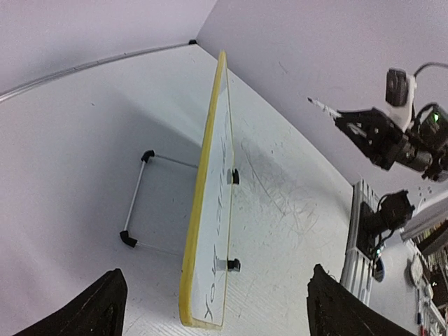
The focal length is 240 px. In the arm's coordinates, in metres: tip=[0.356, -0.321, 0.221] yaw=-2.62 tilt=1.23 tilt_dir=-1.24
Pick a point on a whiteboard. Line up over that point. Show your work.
Whiteboard: pixel (199, 238)
Going straight down, the gripper lands at: (195, 293)
Gap right in the picture ≈ 0.001 m
Gap up in the picture ≈ 0.032 m
Picture right, in the arm's axes = (cos(yaw), sin(yaw)) = (cos(-2.62), sin(-2.62)) = (-0.867, -0.498)
Picture up, in the arm's axes = (-sin(yaw), cos(yaw)) = (0.498, -0.867)
Move = gap right × picture right + gap up × picture up = 0.001 × (-0.867, -0.498) + 0.032 × (0.498, -0.867) = (0.015, -0.028) m
Target = tip + move = (0.356, -0.321) + (0.015, -0.028) = (0.371, -0.349) m
Distance to move = √(0.015² + (-0.028)²) = 0.032 m
Lined up before moving (within 0.02 m)? 0.032 ≥ 0.02, so no
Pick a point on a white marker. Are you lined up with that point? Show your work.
White marker: pixel (333, 113)
Going straight down, the gripper lands at: (195, 293)
Gap right in the picture ≈ 0.196 m
Gap up in the picture ≈ 0.252 m
Picture right, in the arm's axes = (cos(yaw), sin(yaw)) = (cos(-2.62), sin(-2.62)) = (-0.867, -0.498)
Picture up, in the arm's axes = (-sin(yaw), cos(yaw)) = (0.498, -0.867)
Move = gap right × picture right + gap up × picture up = 0.196 × (-0.867, -0.498) + 0.252 × (0.498, -0.867) = (-0.044, -0.316) m
Target = tip + move = (0.356, -0.321) + (-0.044, -0.316) = (0.312, -0.637) m
Distance to move = √((-0.044)² + (-0.316)²) = 0.319 m
Lined up (within 0.02 m)? 0.319 ≥ 0.02, so no
